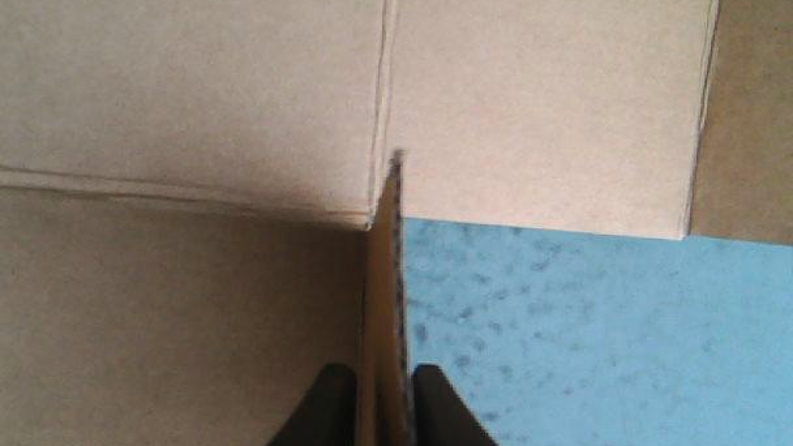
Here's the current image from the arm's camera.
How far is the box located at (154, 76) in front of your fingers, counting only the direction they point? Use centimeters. The box located at (154, 76) is 5.6 cm ahead.
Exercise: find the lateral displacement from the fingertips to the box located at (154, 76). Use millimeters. From here, 54 mm left.
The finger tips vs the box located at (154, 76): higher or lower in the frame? The finger tips are lower in the frame.
